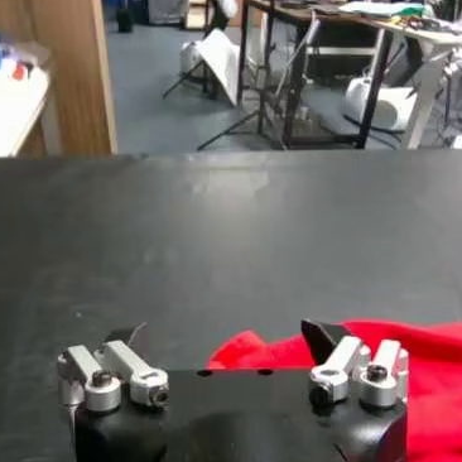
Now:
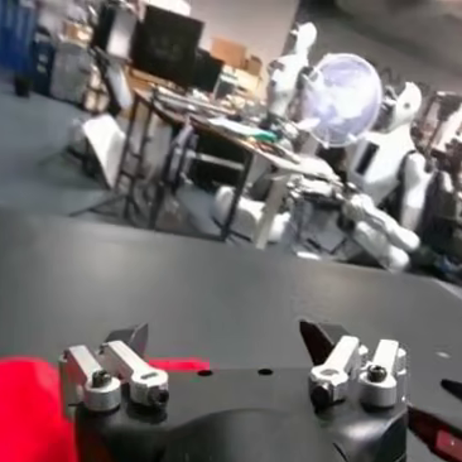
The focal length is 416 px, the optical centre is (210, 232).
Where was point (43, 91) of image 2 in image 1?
[143, 20]
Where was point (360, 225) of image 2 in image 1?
out of view
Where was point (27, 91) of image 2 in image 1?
[129, 25]
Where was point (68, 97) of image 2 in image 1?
[168, 20]
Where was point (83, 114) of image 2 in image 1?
[188, 34]
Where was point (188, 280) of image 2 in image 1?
[422, 195]
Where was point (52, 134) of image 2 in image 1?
[163, 63]
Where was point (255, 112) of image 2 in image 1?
out of view
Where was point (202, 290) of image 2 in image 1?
[441, 203]
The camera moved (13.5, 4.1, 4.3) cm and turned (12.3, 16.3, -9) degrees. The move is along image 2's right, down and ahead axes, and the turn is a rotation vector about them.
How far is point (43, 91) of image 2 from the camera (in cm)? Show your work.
Match in image 1: (143, 20)
Lens distortion: small
Corrected for the turn = (143, 20) rotated by (-12.3, -16.3, 9) degrees = (52, 95)
Shift in x = 52 − 43 = 9 px, too small to triangulate
Estimated depth ≈ 594.7 cm
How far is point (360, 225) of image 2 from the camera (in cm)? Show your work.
Match in image 1: out of view, so can't triangulate
Estimated depth ≈ 200.6 cm
